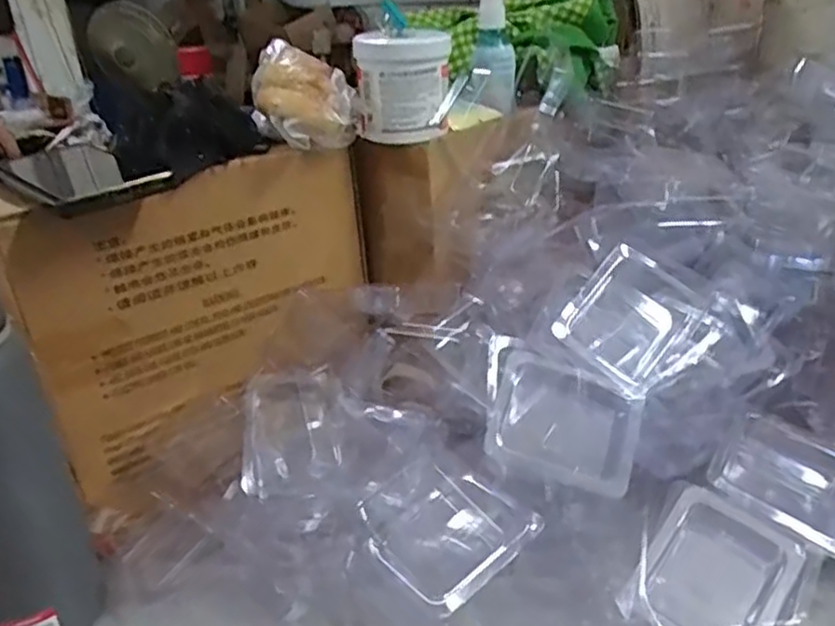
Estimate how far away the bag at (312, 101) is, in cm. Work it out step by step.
Edge pixels: (300, 49), (300, 149)
True size ≈ 7.8 cm
Size in the image = 149 − 49 = 100 px
Focal length ≈ 700 px
Depth = focal length × true size ÷ size in the image = 700 × 7.8 ÷ 100 = 54.6 cm
